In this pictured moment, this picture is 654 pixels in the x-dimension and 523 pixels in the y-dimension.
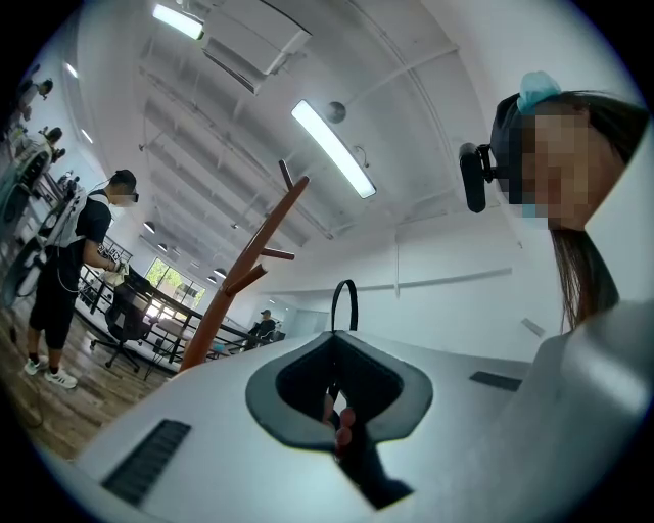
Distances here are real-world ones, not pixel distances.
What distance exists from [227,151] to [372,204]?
2.811 m

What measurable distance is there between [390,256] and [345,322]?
1115mm

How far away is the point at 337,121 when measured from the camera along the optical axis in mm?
1101

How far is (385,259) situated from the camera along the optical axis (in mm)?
2111

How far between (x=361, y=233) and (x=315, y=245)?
3.823 feet

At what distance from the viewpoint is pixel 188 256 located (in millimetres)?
4743

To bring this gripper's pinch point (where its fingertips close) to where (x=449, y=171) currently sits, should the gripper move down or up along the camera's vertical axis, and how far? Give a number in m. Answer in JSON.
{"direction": "up", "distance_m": 1.137}

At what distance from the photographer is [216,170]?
255.7 cm

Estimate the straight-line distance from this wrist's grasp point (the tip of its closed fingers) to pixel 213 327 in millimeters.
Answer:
221

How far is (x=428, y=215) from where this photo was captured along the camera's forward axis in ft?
6.678

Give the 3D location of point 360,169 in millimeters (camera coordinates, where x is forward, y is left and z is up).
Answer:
(1444, -338, 945)

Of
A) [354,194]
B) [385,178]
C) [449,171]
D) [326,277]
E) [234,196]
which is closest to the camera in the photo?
[449,171]

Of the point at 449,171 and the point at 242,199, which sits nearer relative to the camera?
the point at 449,171

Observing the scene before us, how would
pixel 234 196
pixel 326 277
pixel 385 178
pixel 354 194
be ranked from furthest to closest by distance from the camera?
pixel 234 196 → pixel 326 277 → pixel 354 194 → pixel 385 178

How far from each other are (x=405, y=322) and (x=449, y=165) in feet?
6.158

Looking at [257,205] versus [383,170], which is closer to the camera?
[383,170]

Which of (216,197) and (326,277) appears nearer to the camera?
(326,277)

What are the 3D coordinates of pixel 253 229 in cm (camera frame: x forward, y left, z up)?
(397.4, 202.9, 85.0)

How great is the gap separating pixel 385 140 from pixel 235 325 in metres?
5.106

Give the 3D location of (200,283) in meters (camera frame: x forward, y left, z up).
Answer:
(4.961, 4.910, -0.911)

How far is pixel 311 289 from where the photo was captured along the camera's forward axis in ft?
8.996

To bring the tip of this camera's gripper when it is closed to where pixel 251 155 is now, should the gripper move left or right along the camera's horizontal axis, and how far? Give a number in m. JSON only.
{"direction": "left", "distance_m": 1.248}

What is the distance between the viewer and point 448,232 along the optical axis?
5.623ft

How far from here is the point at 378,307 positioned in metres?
1.863

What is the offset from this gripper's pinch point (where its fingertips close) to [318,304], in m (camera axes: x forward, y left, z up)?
(3.553, 0.233, -1.043)

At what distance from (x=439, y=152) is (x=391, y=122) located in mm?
670

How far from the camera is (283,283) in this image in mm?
3393
